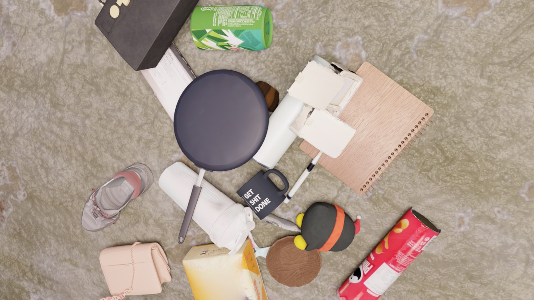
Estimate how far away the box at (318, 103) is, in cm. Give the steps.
Opposite edges: (330, 65), (330, 156)
True span across the line of sight ≈ 15.3 cm
Span in the image = 156 - 65 = 91 px
Focal length ≈ 380 px
Depth = focal length × true span / span in the image = 380 × 15.3 / 91 = 63.9 cm
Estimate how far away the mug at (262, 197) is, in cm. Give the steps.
Opposite edges: (249, 206), (284, 175)
True span across the line of sight ≈ 9.7 cm
Span in the image = √((284 - 249)² + (206 - 175)²) = 47 px
Depth = focal length × true span / span in the image = 380 × 9.7 / 47 = 78.4 cm
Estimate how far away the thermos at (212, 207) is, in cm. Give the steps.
Opposite edges: (159, 177), (247, 236)
True span across the line of sight ≈ 22.1 cm
Span in the image = √((247 - 159)² + (236 - 177)²) = 106 px
Depth = focal length × true span / span in the image = 380 × 22.1 / 106 = 79.2 cm
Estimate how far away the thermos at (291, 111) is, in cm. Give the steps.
Opposite edges: (316, 55), (265, 167)
True span across the line of sight ≈ 23.8 cm
Span in the image = √((316 - 265)² + (167 - 55)²) = 123 px
Depth = focal length × true span / span in the image = 380 × 23.8 / 123 = 73.5 cm
